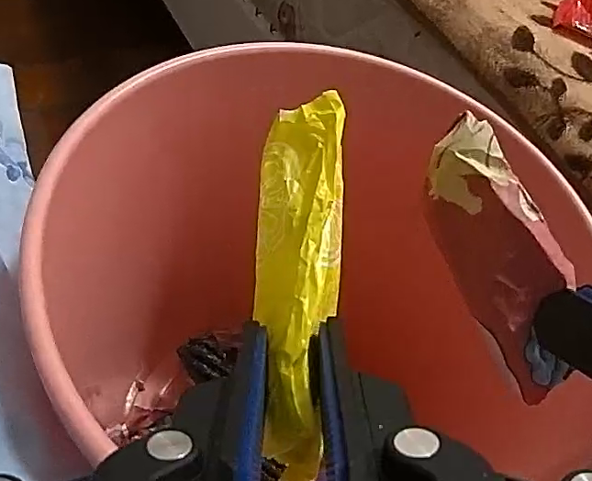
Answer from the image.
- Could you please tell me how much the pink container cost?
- I can't tell its price from a photo
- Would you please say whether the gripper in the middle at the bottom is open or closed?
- It is closed around a yellow wrapper.
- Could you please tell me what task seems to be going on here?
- Putting wrappers into a bin
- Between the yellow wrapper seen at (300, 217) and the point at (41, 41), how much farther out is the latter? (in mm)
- About 867 millimetres
